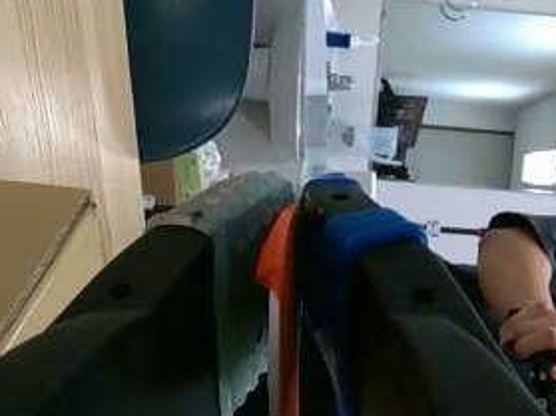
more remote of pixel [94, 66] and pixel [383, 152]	pixel [383, 152]
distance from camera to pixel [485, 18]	2.59 meters
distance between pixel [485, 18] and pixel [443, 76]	0.39 meters
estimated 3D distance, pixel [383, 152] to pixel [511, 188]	0.62 meters
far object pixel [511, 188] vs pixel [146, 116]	pixel [511, 188]
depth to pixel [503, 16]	2.56 meters
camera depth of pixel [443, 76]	2.95 meters
